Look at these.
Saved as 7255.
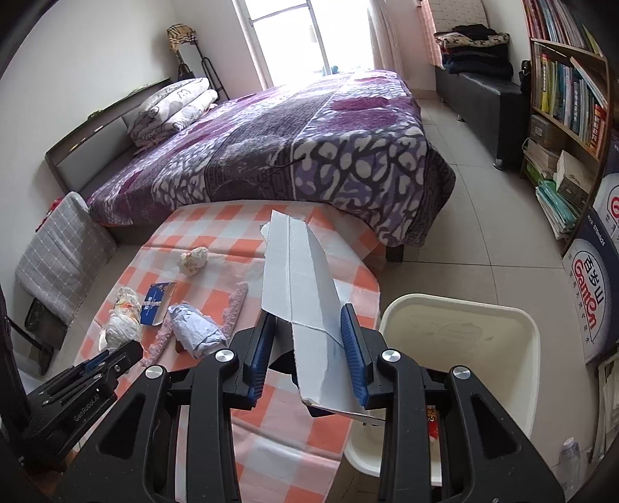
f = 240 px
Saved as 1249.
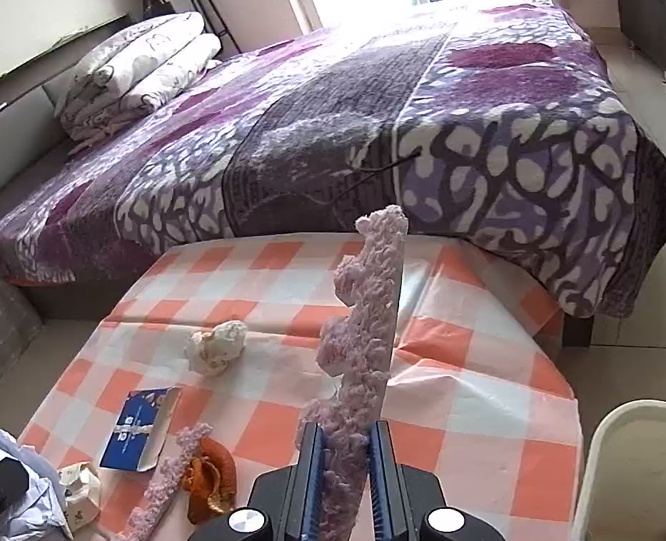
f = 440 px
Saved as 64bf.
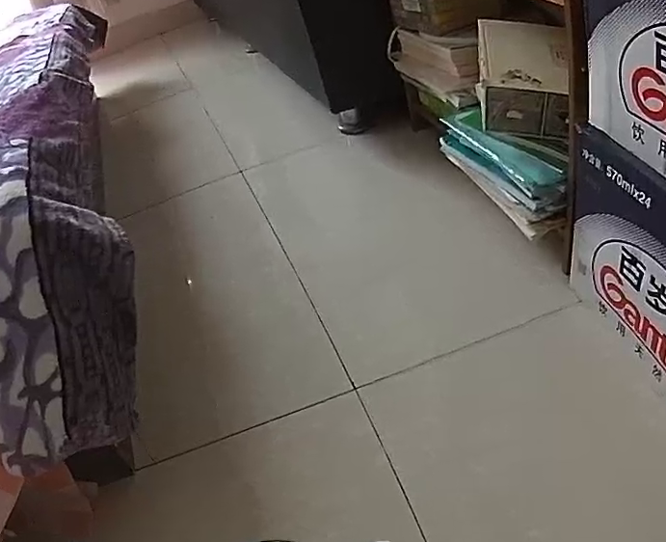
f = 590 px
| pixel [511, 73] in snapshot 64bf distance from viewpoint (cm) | 70 |
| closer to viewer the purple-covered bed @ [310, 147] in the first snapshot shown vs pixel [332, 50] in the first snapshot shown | purple-covered bed @ [310, 147] in the first snapshot shown |
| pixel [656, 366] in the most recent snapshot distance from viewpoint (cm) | 60 |
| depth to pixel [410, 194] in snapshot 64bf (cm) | 98 |
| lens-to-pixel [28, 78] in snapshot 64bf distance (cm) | 78 |
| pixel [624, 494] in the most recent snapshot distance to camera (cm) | 53 |
